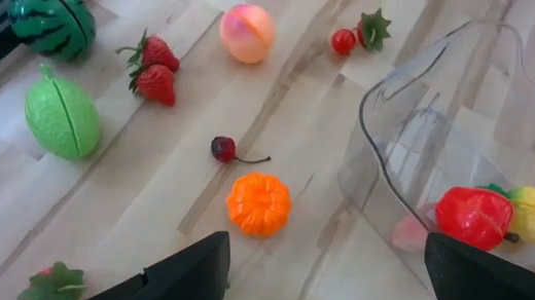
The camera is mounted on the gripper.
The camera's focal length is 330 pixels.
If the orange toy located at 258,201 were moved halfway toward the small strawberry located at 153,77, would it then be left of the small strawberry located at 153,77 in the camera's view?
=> no
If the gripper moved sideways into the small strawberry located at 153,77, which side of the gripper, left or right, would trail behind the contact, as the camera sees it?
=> right
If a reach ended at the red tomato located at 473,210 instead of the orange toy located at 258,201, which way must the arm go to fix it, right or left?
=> left
